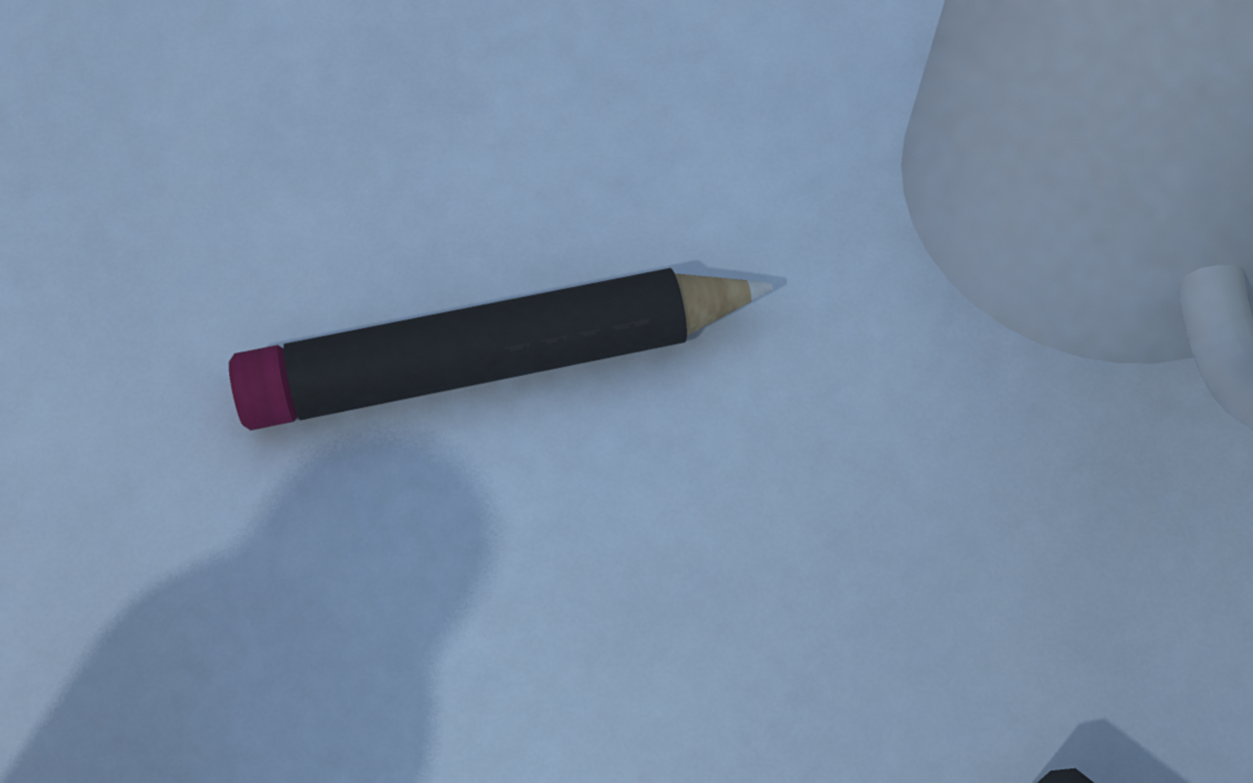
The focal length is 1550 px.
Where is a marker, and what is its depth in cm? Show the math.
Pixel: (478, 345)
Endpoints: (232, 393), (771, 286)
Size in pixels = √((771 − 232)² + (393 − 286)²) = 550 px
Physical size ≈ 9.1 cm
Distance from the camera = focal length × physical size / size in pixels = 1550 × 9.1 / 550 = 25.6 cm
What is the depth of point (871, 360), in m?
0.265
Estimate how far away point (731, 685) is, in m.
0.239
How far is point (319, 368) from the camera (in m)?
0.249
